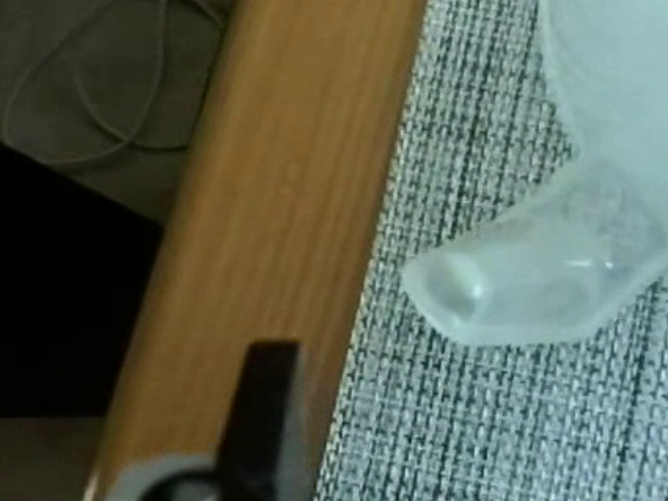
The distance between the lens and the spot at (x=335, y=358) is 257 mm.
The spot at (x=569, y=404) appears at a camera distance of 248 mm.
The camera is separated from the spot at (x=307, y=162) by 263 mm.
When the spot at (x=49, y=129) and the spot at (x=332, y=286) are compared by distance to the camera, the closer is the spot at (x=332, y=286).
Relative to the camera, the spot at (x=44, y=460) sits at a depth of 938 mm.
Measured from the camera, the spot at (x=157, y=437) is 260 mm away.
